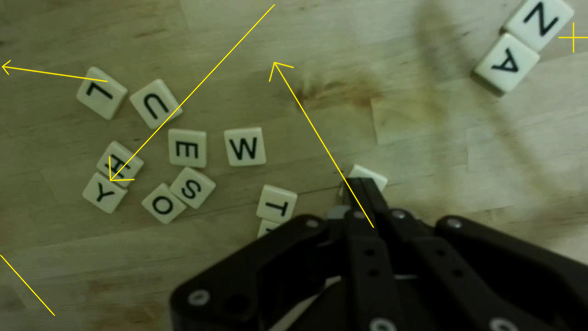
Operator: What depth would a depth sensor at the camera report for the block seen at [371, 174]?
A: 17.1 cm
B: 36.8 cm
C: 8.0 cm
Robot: A
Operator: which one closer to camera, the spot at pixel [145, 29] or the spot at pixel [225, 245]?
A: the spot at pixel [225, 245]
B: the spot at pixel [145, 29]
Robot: B
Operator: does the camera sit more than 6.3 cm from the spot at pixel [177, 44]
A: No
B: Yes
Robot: B
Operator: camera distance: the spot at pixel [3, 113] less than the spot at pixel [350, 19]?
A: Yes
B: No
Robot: B
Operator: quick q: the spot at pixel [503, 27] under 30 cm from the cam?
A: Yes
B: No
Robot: A
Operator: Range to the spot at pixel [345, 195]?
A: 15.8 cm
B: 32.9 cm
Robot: A
